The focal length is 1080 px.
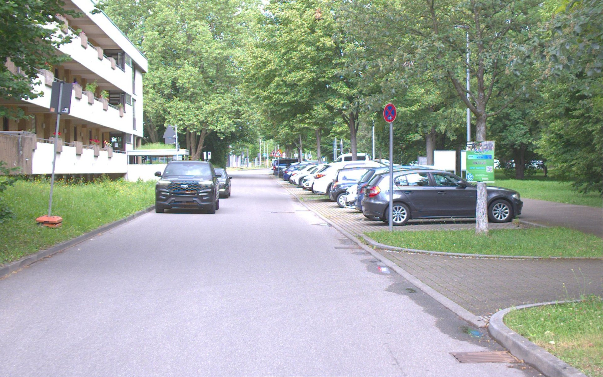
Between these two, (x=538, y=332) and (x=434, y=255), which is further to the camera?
(x=434, y=255)

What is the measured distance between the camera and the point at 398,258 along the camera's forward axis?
1853 centimetres

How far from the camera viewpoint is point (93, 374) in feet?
26.7

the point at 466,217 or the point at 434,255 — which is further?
the point at 466,217

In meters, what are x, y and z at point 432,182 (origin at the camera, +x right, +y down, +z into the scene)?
(3.46, -0.06, 27.97)

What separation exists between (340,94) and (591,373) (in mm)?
38461

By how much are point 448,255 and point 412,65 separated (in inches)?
137

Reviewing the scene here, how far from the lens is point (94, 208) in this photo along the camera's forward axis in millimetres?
26452

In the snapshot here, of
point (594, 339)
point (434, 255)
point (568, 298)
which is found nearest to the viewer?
point (594, 339)

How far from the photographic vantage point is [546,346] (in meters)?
9.06

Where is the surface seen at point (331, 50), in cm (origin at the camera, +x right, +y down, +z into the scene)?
(134, -560, 4537)

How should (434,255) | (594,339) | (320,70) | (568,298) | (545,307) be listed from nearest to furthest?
1. (594,339)
2. (545,307)
3. (568,298)
4. (434,255)
5. (320,70)

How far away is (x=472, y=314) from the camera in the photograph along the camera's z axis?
11.6m

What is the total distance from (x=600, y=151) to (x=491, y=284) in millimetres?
20760

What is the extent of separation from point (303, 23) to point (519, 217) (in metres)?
20.2

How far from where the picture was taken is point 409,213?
2736 centimetres

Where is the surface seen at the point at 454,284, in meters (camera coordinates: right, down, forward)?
(2.11, 1.35, 14.63)

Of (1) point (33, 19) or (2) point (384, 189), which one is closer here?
(1) point (33, 19)

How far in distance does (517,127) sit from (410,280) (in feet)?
210

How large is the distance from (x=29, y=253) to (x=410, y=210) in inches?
499

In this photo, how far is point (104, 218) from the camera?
24967 millimetres

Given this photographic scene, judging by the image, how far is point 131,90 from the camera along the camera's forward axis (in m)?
77.2

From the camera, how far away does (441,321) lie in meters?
11.3
